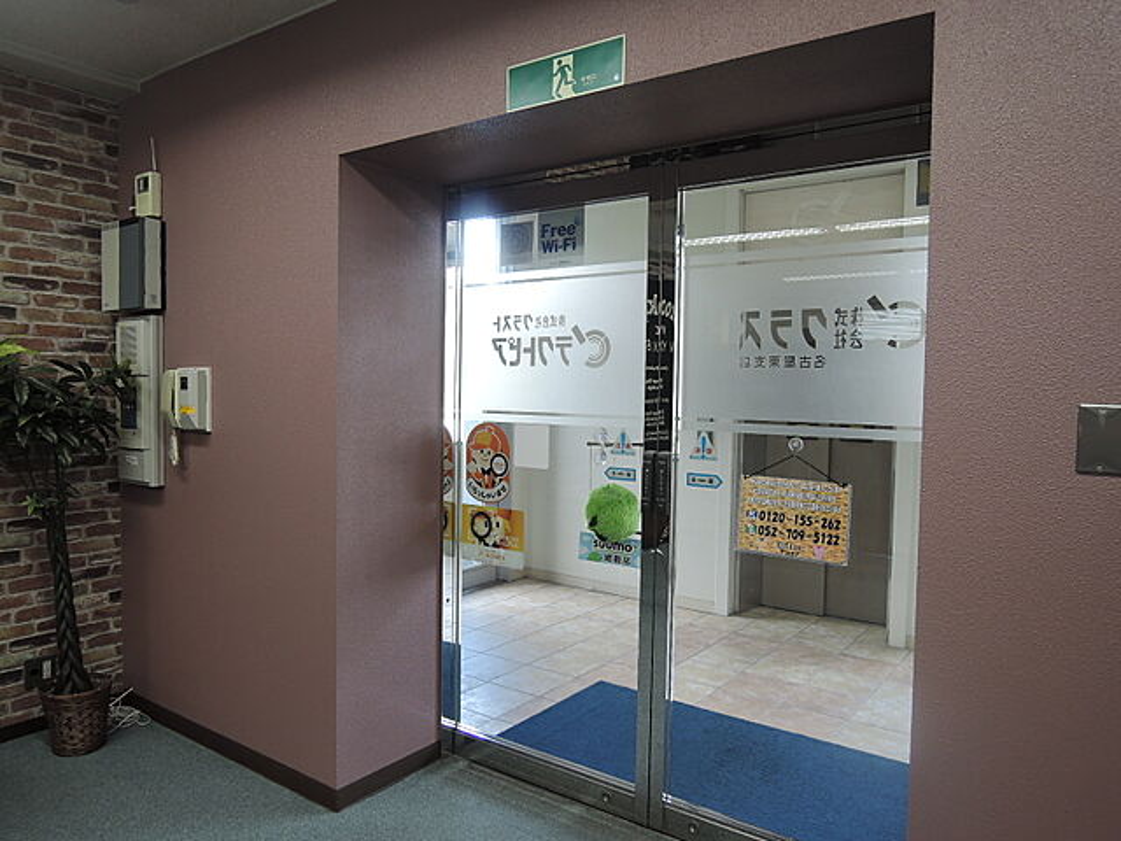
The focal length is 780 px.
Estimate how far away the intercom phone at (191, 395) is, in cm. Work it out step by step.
Edge pixels: (188, 366), (188, 432)
Actual size across the view ~ 24.8 cm
Size in the image = 432 - 366 = 66 px
Distance = focal length * actual size / size in the image = 780 * 24.8 / 66 = 293.1 cm
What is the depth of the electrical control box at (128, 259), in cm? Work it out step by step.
Edge pixels: (132, 217), (132, 313)
Actual size across the view ~ 38.8 cm
Size in the image = 313 - 217 = 96 px
Distance = focal length * actual size / size in the image = 780 * 38.8 / 96 = 315.2 cm
